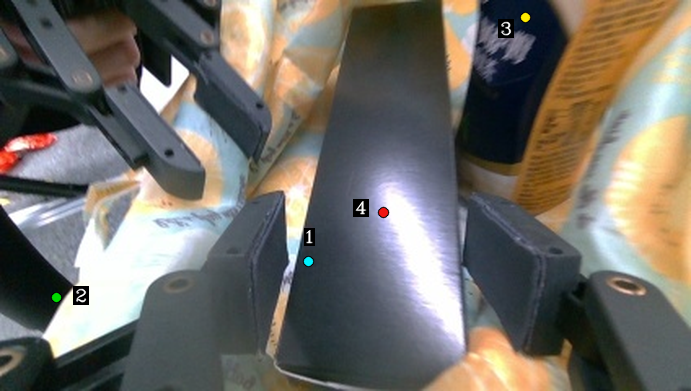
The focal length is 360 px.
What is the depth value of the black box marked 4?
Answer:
11.3 cm
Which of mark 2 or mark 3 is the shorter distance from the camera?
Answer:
Mark 3
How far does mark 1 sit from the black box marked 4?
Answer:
2.9 cm
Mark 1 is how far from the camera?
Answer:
10.2 cm
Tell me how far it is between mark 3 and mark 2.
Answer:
46.2 cm
